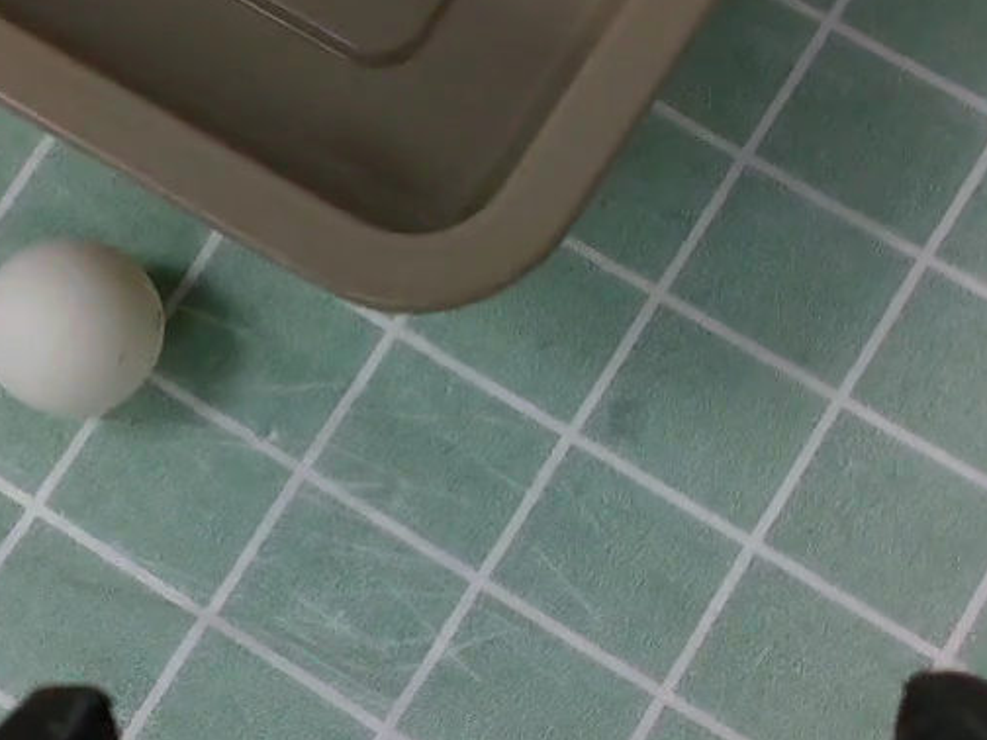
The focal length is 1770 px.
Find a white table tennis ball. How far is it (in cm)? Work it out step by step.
Pixel: (69, 312)
Endpoints: (31, 406), (109, 249)
Size in pixels = sqrt((109 - 31)^2 + (406 - 249)^2) = 175 px
Physical size: about 3.8 cm
Distance = focal length * physical size / size in pixels = 1770 * 3.8 / 175 = 38.4 cm
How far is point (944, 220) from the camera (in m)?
0.409
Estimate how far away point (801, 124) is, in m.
0.416
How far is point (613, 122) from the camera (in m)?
0.324
